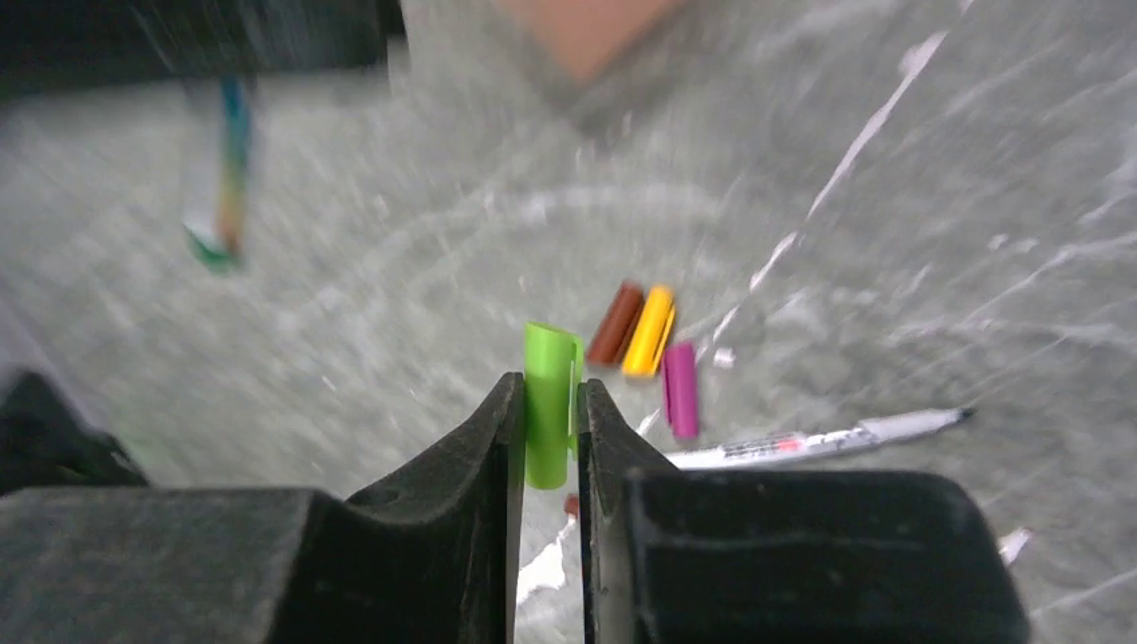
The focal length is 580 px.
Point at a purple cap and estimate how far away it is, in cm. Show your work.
Location: (680, 385)
Endpoints: (677, 344), (682, 438)
Apparent size = √((682 - 677)² + (438 - 344)²) = 94 px
Real size ≈ 4.1 cm
Distance from the camera = focal length × real size / apparent size = 580 × 4.1 / 94 = 25.3 cm
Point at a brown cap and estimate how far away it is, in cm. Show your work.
Location: (617, 328)
Endpoints: (600, 364), (635, 283)
Apparent size = √((635 - 600)² + (364 - 283)²) = 88 px
Real size ≈ 4.1 cm
Distance from the camera = focal length × real size / apparent size = 580 × 4.1 / 88 = 27.0 cm
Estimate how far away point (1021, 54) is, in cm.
25.3
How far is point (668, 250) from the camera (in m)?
0.279
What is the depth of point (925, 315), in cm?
24.3
